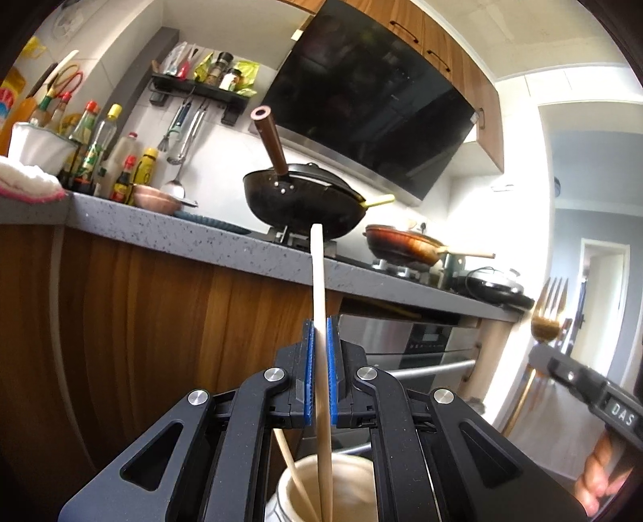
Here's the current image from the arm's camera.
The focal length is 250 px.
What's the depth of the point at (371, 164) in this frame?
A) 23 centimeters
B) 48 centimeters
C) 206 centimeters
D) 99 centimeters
D)
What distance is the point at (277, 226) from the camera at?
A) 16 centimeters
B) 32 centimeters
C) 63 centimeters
C)
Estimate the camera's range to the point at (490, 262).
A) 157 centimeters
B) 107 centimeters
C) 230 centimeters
B)
